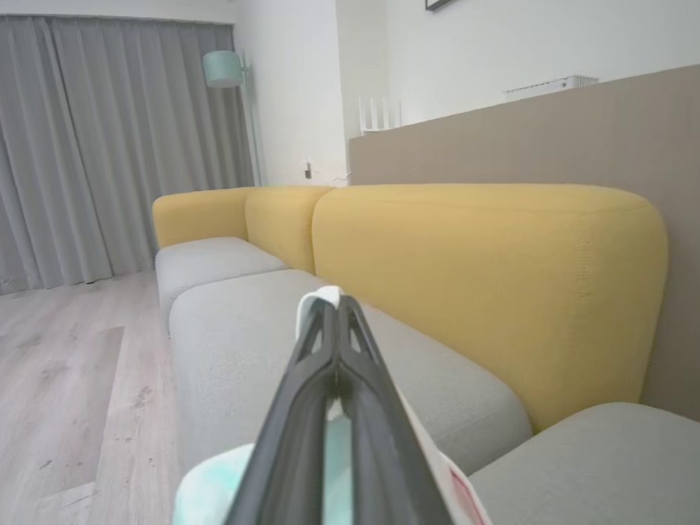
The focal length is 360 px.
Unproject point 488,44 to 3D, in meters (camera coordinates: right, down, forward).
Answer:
(0.505, -0.793, 1.334)

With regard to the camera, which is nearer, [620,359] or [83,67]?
[620,359]

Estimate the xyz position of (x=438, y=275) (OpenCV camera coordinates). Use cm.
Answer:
(21.3, 3.4, 87.3)

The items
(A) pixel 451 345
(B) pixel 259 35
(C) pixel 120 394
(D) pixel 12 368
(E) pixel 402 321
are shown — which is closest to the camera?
(A) pixel 451 345

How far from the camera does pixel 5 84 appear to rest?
2.48 meters

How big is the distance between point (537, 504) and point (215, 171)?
11.373ft

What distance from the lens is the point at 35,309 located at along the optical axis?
228.5cm

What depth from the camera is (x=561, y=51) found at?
1.12 meters

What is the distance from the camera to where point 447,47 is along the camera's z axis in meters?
1.50

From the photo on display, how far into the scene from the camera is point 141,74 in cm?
292.6

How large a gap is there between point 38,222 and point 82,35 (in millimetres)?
1523

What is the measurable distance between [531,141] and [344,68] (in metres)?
1.10

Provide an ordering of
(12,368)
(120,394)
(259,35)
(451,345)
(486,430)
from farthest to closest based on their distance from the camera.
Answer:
(259,35), (12,368), (120,394), (451,345), (486,430)

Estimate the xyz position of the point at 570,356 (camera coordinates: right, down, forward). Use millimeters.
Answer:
(390, 166, 634)

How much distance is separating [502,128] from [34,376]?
6.612ft

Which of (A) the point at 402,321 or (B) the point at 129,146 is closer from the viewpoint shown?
(A) the point at 402,321

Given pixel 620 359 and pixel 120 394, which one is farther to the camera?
pixel 120 394

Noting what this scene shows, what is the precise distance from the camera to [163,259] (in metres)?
1.97

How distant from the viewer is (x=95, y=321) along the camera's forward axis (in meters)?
2.00

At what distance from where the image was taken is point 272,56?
247.5 cm

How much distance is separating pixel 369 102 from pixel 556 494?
5.792ft

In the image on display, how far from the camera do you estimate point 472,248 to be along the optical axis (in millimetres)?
770

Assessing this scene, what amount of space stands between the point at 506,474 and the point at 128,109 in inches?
140.40
